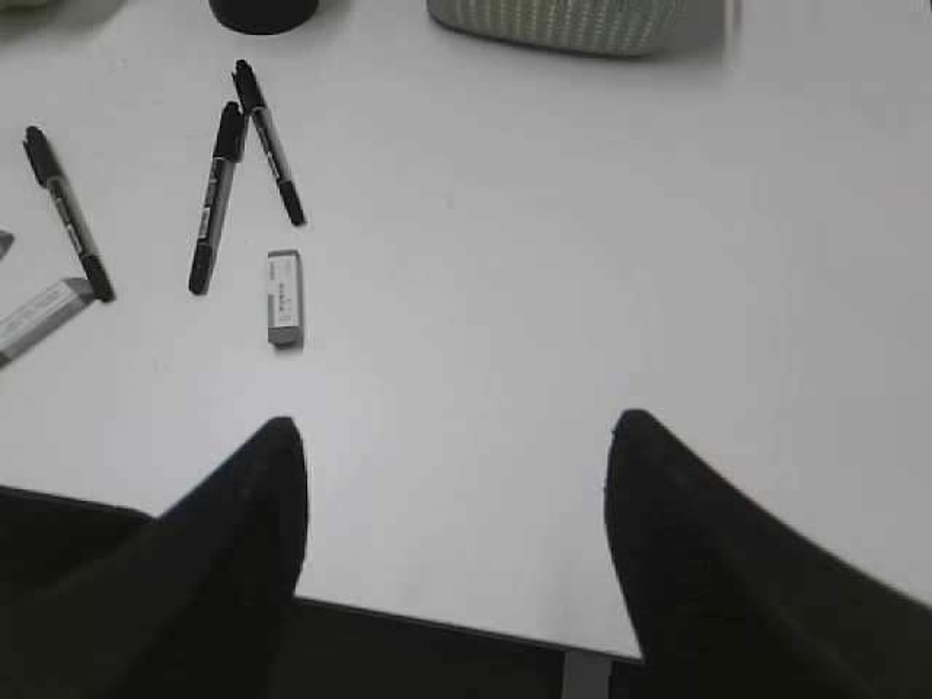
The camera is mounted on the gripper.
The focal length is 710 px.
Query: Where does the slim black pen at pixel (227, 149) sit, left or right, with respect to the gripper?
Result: left
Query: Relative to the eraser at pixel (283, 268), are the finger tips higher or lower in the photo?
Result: lower
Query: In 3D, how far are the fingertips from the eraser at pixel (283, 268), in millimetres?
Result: 273mm
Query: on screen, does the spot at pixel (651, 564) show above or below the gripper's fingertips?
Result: below
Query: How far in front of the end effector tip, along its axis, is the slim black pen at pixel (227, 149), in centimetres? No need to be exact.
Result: 32cm
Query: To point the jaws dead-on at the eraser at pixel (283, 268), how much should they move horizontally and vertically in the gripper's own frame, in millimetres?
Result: left 88mm / down 55mm
